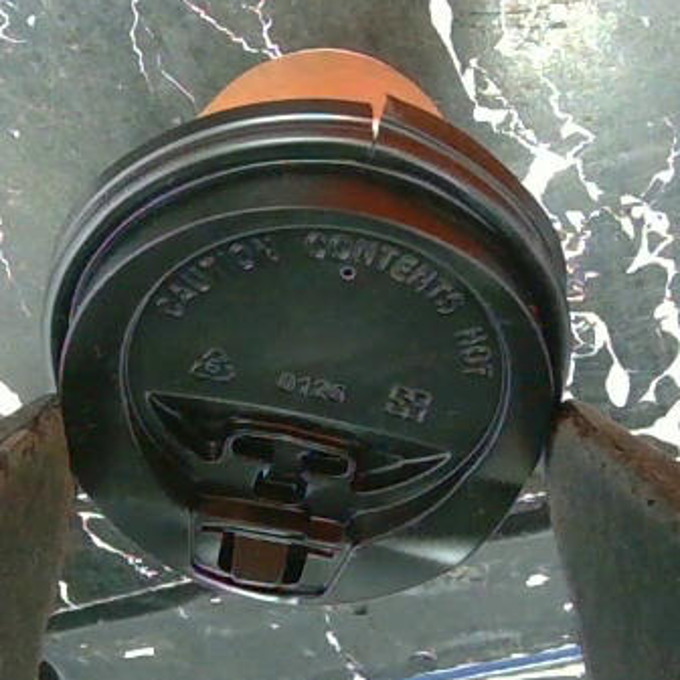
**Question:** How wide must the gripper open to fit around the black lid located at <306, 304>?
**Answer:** Around 7.8 centimetres across.

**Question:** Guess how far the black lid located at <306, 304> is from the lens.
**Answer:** The camera is 12.7 centimetres from the black lid located at <306, 304>.

